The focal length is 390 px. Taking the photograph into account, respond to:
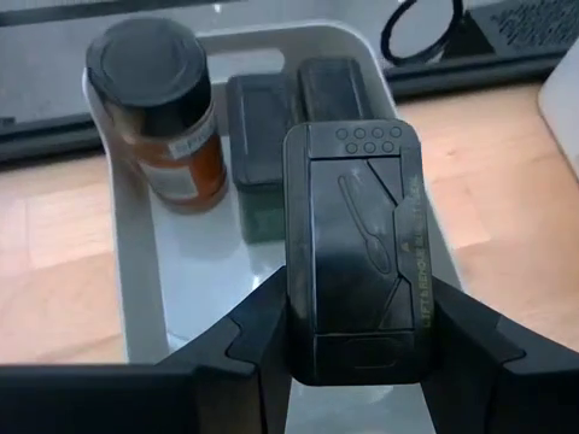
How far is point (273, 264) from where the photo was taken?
0.761 ft

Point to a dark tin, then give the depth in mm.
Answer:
(361, 246), 81 mm

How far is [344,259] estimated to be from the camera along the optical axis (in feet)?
0.263

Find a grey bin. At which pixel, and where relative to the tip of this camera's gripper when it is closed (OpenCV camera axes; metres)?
(139, 303), offset (-0.085, 0.020, 0.076)

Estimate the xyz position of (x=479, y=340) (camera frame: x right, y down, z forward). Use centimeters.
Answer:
(3.2, 2.1, 6.3)

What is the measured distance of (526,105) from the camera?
290 mm

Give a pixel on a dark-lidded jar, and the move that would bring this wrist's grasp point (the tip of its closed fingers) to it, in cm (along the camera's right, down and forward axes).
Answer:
[156, 110], offset (-6.5, -6.0, 3.8)

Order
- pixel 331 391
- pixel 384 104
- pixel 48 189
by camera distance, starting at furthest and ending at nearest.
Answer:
pixel 48 189 → pixel 331 391 → pixel 384 104

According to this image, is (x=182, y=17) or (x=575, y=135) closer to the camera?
(x=575, y=135)

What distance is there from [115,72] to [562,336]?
274 mm

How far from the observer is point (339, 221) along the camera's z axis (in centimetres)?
8.2

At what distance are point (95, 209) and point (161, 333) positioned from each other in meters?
0.090

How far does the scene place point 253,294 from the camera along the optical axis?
0.085m

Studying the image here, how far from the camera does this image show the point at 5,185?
9.56 inches

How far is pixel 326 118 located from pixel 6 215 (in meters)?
0.198

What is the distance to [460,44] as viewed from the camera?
74.3 centimetres

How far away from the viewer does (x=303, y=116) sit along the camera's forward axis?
0.173 m

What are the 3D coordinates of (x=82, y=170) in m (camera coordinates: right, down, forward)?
(-0.129, -0.029, 0.250)

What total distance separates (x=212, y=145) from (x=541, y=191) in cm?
22.6

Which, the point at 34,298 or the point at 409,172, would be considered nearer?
the point at 409,172
